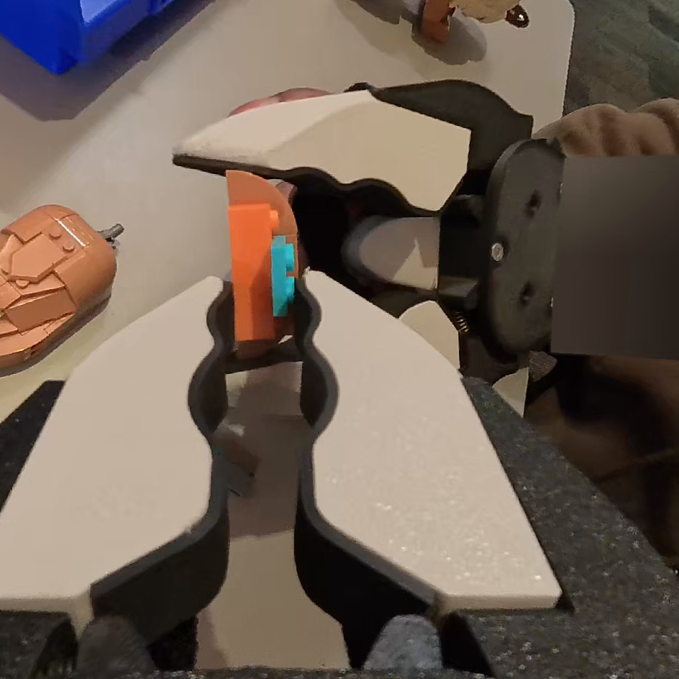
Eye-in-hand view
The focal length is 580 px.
[INFO] the spot at pixel (x=365, y=315) ↔ the teal plate at (x=283, y=269) distance (millimetres): 27
[INFO] estimated depth of the spot at pixel (x=218, y=400) (millimetres): 104
[INFO] camera-to-teal plate at (x=283, y=269) distance (millimetres): 128
[INFO] nearer item, the spot at pixel (x=32, y=361) vs the spot at pixel (x=365, y=315): spot at pixel (x=365, y=315)
[INFO] the spot at pixel (x=613, y=13) → the spot at pixel (x=288, y=401) length (millimetres): 2842
[INFO] the spot at pixel (x=314, y=42) camera distance (millimetres): 395
[INFO] depth diff the spot at pixel (x=613, y=13) - the spot at pixel (x=267, y=439) (millimetres): 2239
